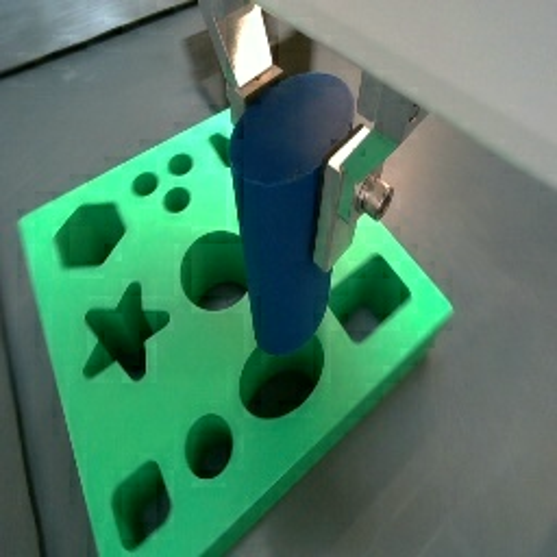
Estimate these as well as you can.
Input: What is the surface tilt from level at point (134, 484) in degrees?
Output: 85°.
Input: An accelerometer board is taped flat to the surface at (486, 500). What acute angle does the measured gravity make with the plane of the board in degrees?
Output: 90°.
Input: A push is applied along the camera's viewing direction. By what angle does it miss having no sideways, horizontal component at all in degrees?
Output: 36°.
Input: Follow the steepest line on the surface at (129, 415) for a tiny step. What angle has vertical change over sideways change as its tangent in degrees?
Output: 0°.
